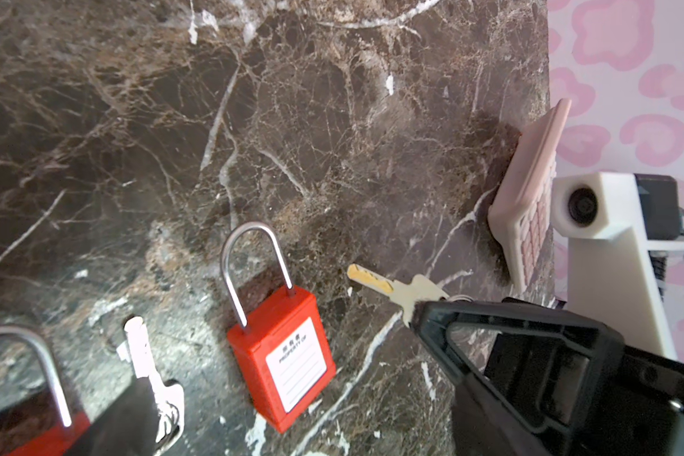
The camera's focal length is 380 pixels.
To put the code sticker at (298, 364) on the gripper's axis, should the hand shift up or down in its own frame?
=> down
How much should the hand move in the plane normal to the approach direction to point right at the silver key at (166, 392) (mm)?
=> left 52, then down 51
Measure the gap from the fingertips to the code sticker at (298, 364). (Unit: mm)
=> 82
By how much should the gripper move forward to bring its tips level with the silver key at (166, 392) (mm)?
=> 40
